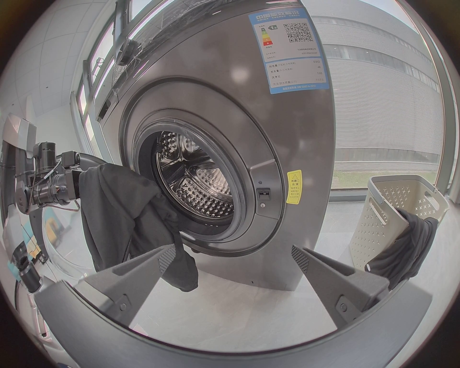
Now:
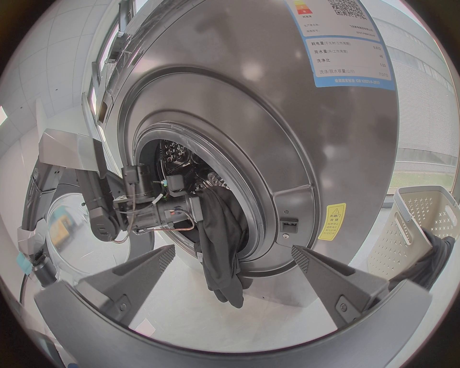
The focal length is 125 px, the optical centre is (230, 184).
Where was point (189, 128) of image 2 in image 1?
[187, 122]
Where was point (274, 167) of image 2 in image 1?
[248, 147]
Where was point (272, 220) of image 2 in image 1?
[250, 192]
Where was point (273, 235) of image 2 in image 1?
[253, 207]
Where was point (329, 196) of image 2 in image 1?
[288, 166]
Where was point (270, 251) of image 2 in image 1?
[252, 223]
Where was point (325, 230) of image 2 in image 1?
[290, 194]
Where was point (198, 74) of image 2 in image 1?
[197, 84]
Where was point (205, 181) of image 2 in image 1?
[193, 177]
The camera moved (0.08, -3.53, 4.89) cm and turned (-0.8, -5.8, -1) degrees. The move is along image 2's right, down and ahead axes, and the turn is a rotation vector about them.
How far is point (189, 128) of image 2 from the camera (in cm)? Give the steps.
Same point in image 1: (187, 122)
Lens distortion: too large to triangulate
Depth by eye ≈ 13.4 cm
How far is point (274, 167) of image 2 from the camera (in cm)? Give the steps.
Same point in image 1: (248, 147)
Lens distortion: small
Without the rotation = (248, 147) rotated by (0.8, 5.8, 1) degrees = (262, 145)
Parallax in y = 145 − 167 = -22 px
Pixels from centre = 145 − 184 = -39 px
Depth = (focal length × move down − pixels from centre × move ahead) / parallax = (125 × (-3.53) − (-39) × 4.89) / (-22) = (-441.25 − (-190.71)) / (-22) = -250.54 / (-22) = 11.4 cm
